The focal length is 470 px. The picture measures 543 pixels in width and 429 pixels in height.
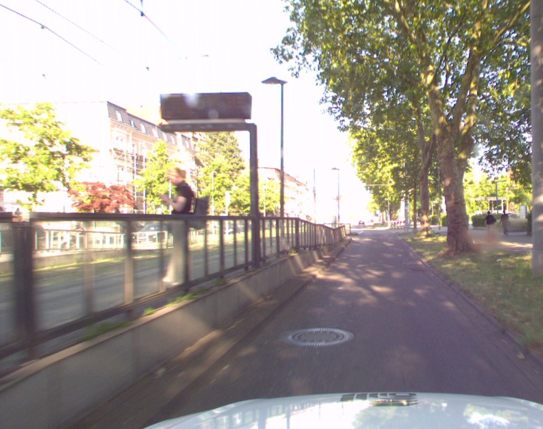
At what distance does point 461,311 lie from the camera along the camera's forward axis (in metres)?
7.44

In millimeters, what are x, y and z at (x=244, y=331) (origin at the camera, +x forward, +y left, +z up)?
(6060, 278, -1461)

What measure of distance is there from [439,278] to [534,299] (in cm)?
518

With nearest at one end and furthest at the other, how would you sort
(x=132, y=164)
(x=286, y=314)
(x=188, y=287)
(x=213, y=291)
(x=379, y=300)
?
(x=188, y=287) < (x=213, y=291) < (x=286, y=314) < (x=379, y=300) < (x=132, y=164)

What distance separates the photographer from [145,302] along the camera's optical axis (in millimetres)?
4716

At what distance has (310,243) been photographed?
51.4 ft

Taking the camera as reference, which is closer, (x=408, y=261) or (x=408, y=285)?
(x=408, y=285)

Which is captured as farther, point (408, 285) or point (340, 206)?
point (340, 206)

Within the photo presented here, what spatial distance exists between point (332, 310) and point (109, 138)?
66.1 meters

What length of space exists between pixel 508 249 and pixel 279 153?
10.1 metres

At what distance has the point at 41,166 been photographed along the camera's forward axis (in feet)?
115

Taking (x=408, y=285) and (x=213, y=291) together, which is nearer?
(x=213, y=291)

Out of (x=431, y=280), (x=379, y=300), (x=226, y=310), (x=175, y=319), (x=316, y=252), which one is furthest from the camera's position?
(x=316, y=252)

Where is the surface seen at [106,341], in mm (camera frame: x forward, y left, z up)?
(3910, 1201, -963)

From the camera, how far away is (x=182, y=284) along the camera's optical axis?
18.6 feet

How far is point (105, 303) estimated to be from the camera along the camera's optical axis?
4221mm

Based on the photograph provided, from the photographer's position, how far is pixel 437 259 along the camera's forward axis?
15259 millimetres

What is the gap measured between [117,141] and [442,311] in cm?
6892

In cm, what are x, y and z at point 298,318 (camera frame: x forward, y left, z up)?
(735, -46, -162)

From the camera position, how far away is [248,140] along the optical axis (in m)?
8.65

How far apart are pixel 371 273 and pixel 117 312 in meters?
9.86

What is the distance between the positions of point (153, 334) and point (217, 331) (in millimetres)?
1523

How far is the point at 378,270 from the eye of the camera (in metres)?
14.1
